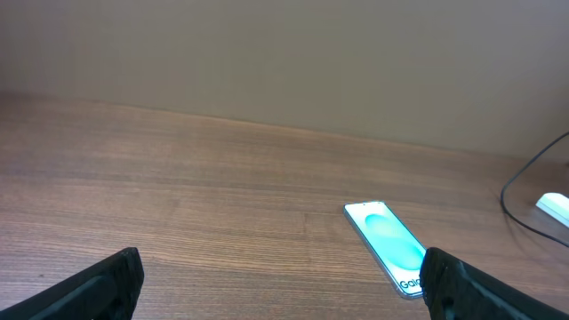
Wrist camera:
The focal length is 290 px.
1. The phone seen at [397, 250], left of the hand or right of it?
It's right for the phone seen at [397, 250].
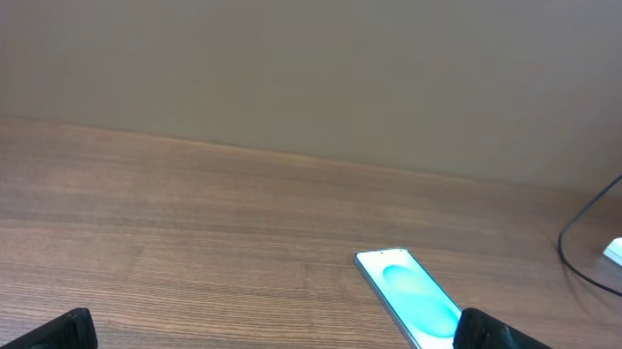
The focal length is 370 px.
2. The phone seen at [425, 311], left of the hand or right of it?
It's right for the phone seen at [425, 311].
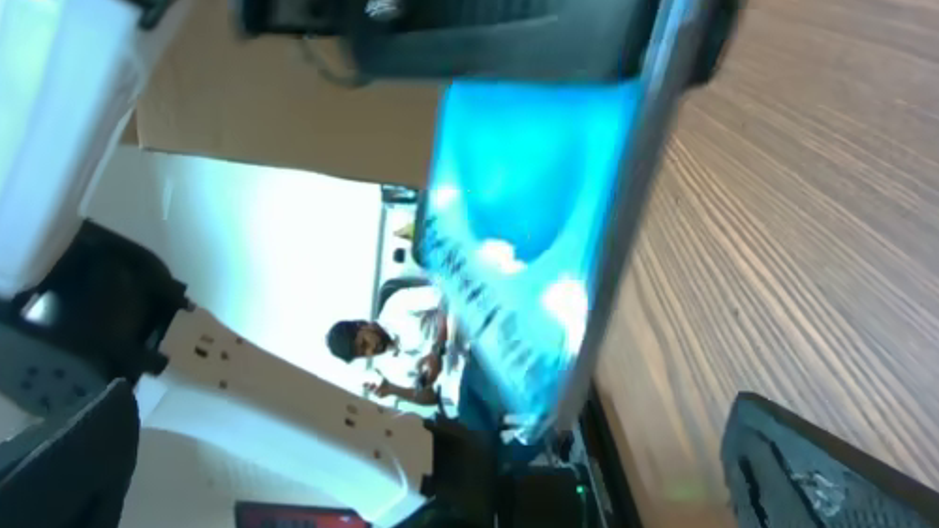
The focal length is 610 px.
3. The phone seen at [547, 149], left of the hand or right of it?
It's right for the phone seen at [547, 149].
